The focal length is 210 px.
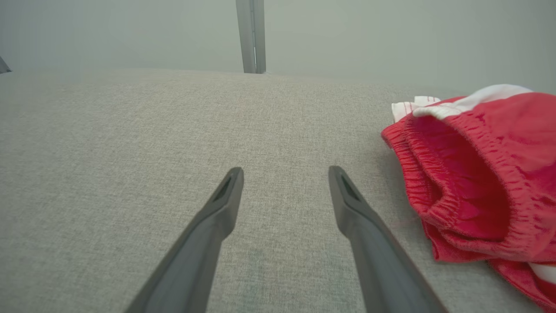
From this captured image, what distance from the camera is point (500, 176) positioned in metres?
0.11

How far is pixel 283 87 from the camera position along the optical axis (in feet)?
1.07

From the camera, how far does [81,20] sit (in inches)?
24.45

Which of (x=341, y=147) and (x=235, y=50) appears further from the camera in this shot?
(x=235, y=50)

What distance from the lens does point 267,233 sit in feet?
0.51

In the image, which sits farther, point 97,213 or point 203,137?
point 203,137

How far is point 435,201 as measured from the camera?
0.456ft

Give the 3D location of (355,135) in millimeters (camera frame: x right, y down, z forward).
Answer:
(85, -21, 235)

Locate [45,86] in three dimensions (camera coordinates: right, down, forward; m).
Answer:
(-0.383, -0.113, 0.335)

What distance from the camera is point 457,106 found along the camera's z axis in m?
0.14

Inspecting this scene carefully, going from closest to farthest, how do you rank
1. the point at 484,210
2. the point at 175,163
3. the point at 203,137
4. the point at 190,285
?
the point at 190,285 < the point at 484,210 < the point at 175,163 < the point at 203,137

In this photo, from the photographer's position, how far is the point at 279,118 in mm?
256

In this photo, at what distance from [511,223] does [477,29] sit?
68.6cm

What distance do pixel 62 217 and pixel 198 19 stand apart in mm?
613

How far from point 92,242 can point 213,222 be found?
138 millimetres

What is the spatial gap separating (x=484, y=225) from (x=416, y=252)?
0.04m

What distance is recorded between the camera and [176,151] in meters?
0.21
